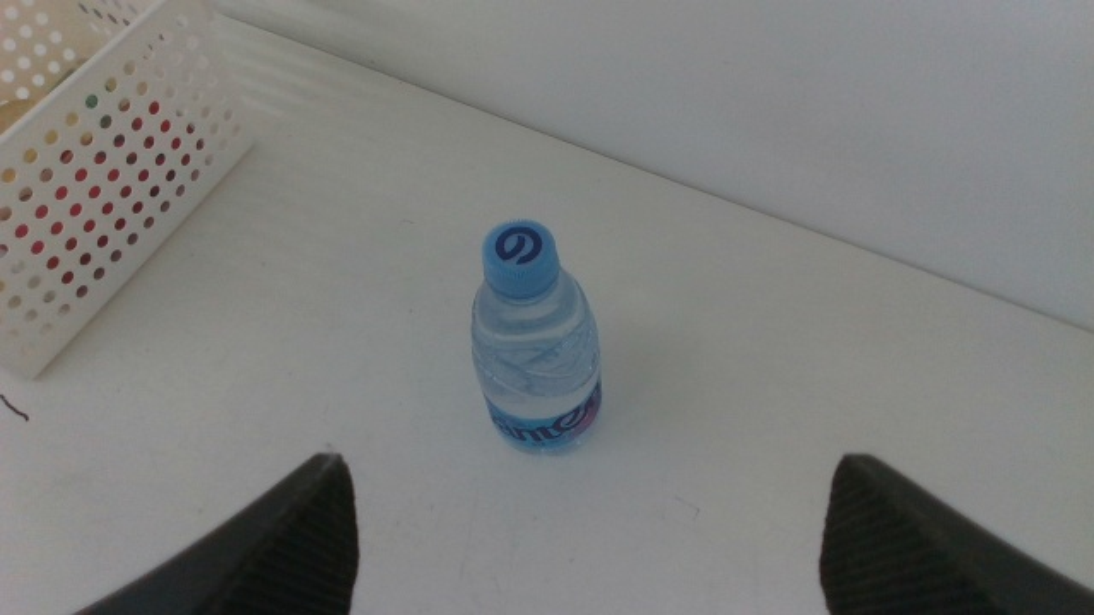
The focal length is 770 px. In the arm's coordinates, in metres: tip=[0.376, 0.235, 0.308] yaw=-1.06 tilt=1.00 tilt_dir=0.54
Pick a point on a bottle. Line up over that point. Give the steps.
Bottle: at (534, 342)
Where the gripper would land: below the image
Gap right in the image ≈ -0.020 m
Gap up in the image ≈ 0.150 m
Image right, in the arm's axes = (cos(yaw), sin(yaw)) = (cos(-1.06), sin(-1.06)) = (0.489, -0.872)
Image up, in the arm's axes = (-sin(yaw), cos(yaw)) = (0.872, 0.489)
Move = gap right × image right + gap up × image up = -0.020 × (0.489, -0.872) + 0.150 × (0.872, 0.489) = (0.121, 0.091) m
New position = tip + move = (0.376, 0.235) + (0.121, 0.091) = (0.497, 0.326) m
Distance to move = √(0.121² + 0.091²) = 0.151 m
Already lined up (within 0.02 m)? 0.151 ≥ 0.02, so no
